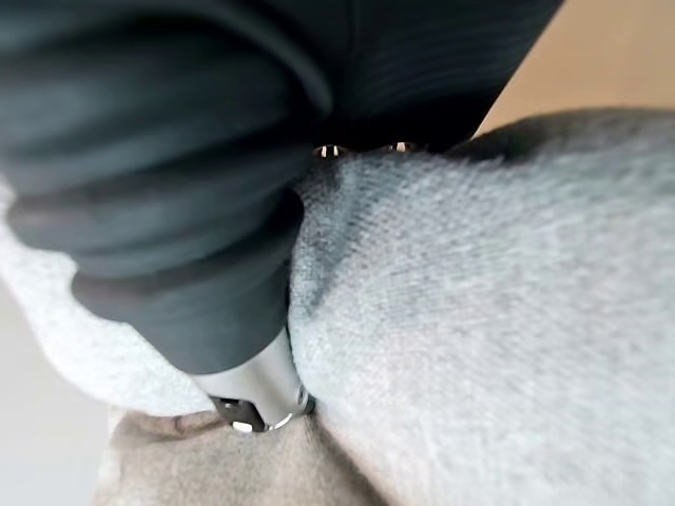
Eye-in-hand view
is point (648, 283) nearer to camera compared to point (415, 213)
yes

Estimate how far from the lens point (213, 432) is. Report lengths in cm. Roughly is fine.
About 10 centimeters from the camera.

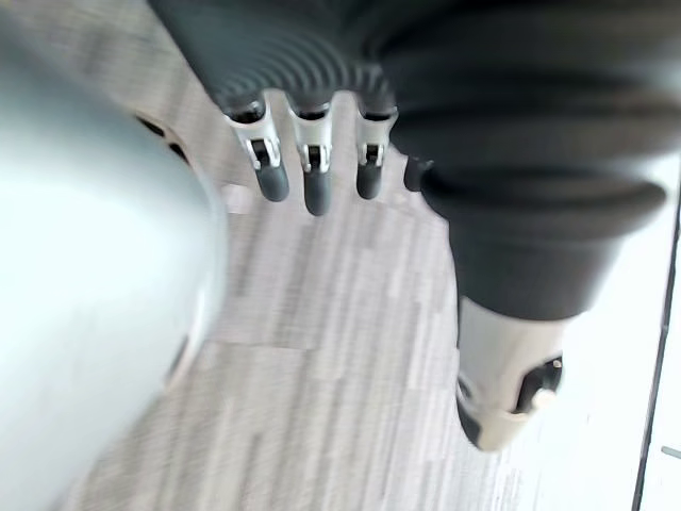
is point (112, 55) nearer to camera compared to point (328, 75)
no

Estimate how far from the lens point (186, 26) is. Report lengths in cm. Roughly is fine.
About 6 centimeters from the camera.

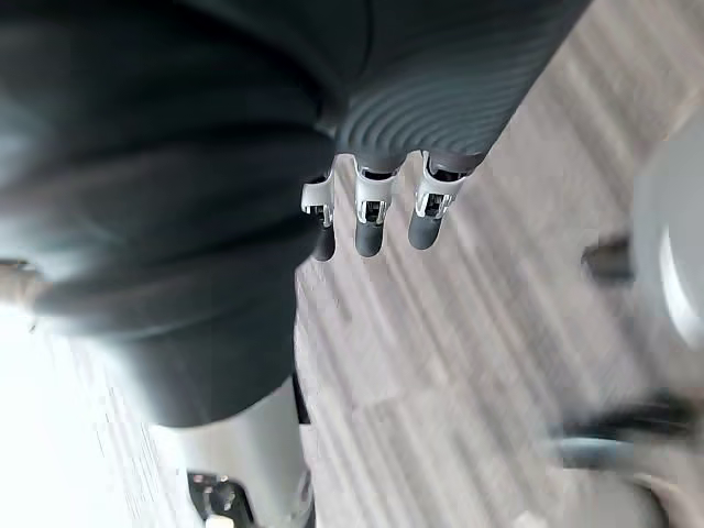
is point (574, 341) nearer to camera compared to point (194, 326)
no

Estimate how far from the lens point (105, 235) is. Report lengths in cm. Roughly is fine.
About 5 centimeters from the camera.

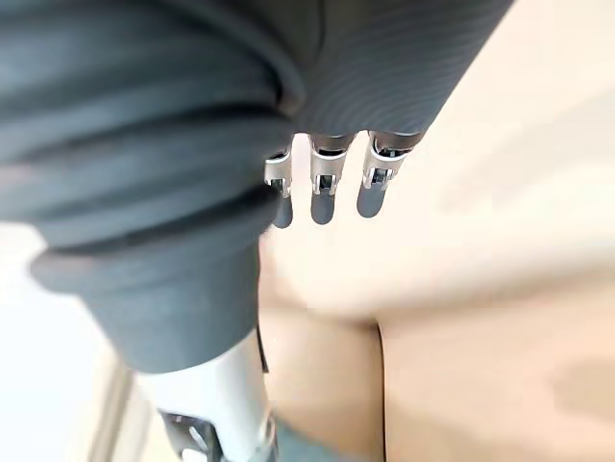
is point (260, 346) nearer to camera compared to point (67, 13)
no

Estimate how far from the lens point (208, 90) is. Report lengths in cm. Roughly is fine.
About 4 centimeters from the camera.

